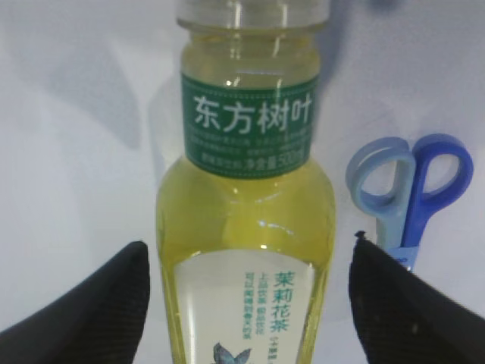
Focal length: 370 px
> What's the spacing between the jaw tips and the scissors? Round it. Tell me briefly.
Straight-line range from the fingertips to the scissors: 9 cm.
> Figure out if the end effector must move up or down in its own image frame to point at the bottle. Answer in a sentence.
In the camera picture, the jaws need to travel toward the bottle by going up.
